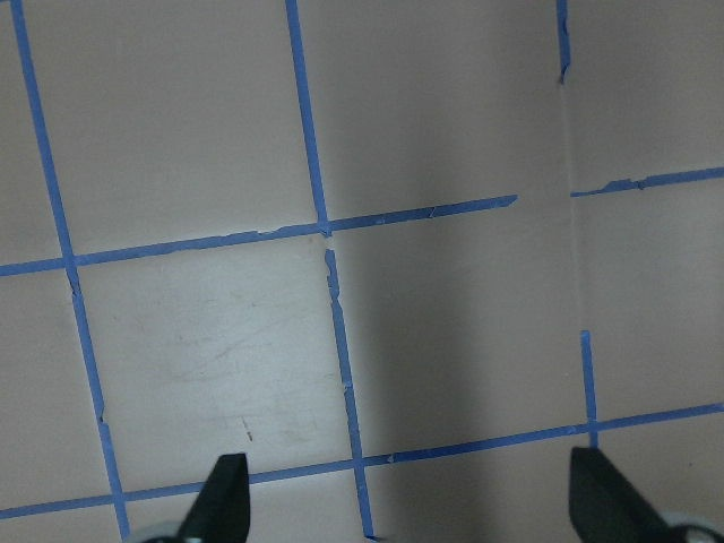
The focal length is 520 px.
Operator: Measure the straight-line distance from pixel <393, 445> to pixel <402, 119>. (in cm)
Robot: 31.9 centimeters
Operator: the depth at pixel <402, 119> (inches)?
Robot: 19.2 inches
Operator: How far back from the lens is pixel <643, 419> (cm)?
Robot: 53.8 centimeters
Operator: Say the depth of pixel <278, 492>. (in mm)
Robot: 530 millimeters
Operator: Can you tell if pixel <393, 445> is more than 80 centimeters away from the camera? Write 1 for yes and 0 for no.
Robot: 0
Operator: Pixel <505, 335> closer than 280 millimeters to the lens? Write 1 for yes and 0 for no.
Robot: 0
